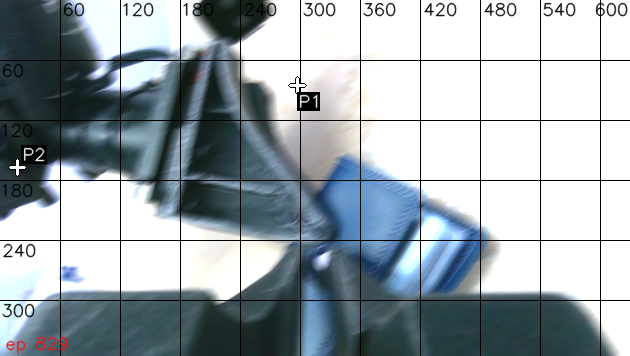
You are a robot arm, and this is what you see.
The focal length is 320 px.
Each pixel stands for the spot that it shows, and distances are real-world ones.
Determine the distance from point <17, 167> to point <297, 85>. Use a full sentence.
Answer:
distance from point <17, 167> to point <297, 85> is roughly 8.4 inches
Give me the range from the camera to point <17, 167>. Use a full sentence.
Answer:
Point <17, 167> sits 7.5 inches from the camera.
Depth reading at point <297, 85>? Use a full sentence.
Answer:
The range from the camera to point <297, 85> is 12.1 inches.
